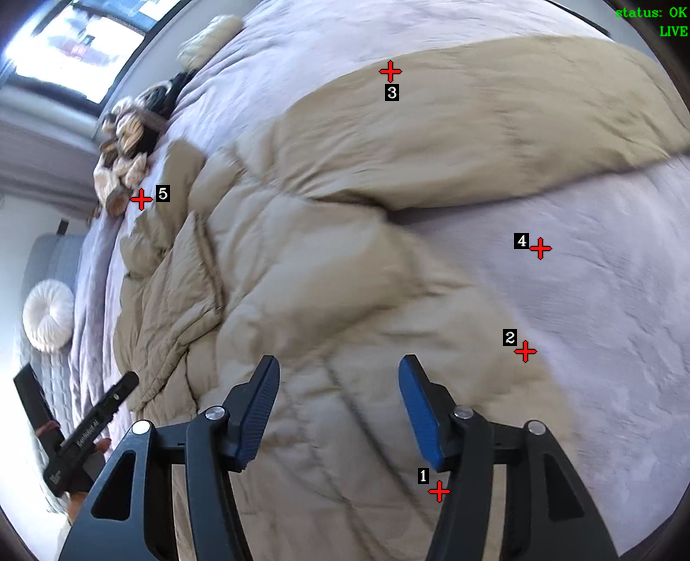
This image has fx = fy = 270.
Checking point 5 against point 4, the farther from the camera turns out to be point 5.
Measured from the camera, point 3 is 16.7 cm away.
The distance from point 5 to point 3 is 72.3 cm.
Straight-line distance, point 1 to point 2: 8.2 cm.
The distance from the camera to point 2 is 9.9 cm.
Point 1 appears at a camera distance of 10.0 cm.
